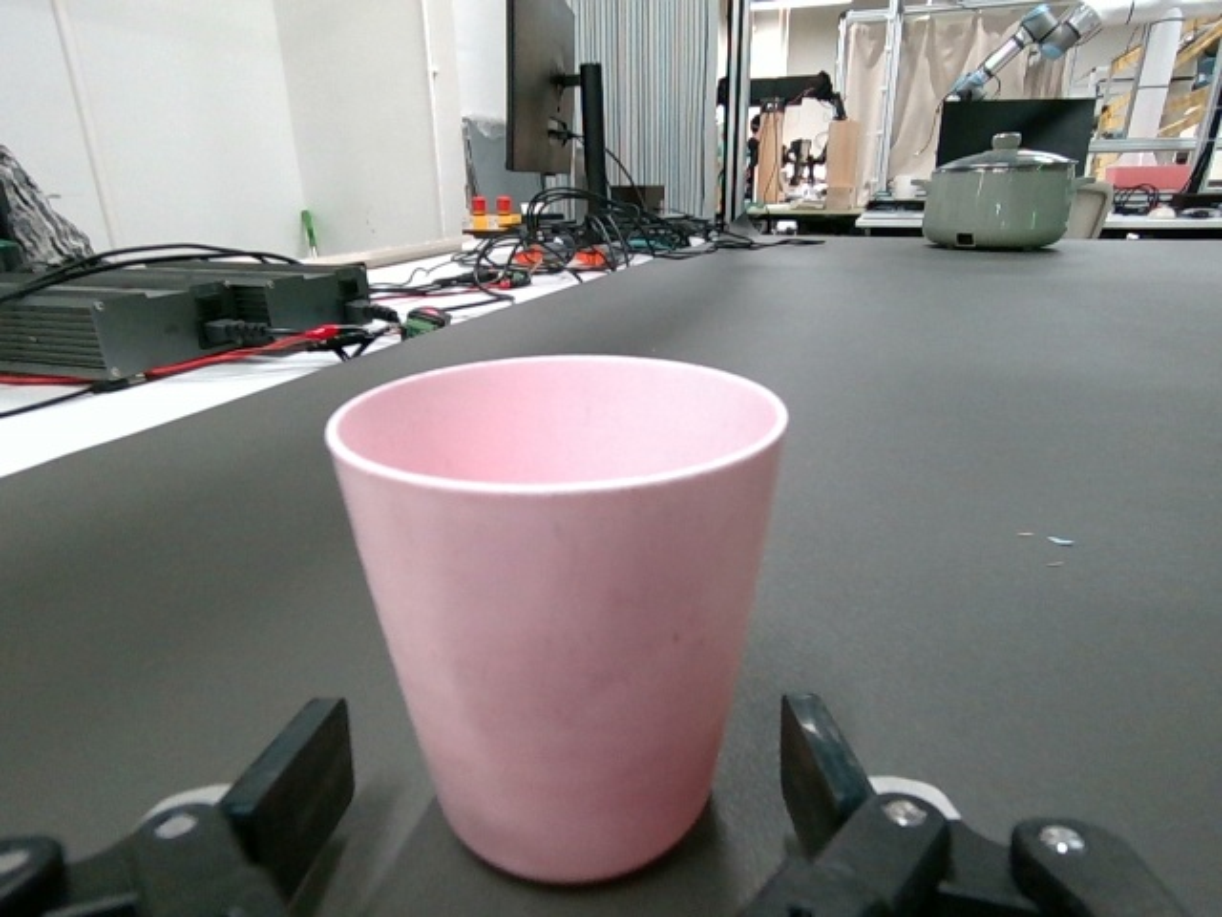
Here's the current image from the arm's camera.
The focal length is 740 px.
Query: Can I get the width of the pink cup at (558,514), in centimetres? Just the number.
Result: 6.2
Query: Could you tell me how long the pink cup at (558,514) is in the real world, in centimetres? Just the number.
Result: 9.8
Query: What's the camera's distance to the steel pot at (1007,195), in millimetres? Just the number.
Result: 1251
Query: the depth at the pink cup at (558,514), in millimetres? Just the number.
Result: 93
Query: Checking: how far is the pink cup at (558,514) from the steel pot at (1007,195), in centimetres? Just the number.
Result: 141.8
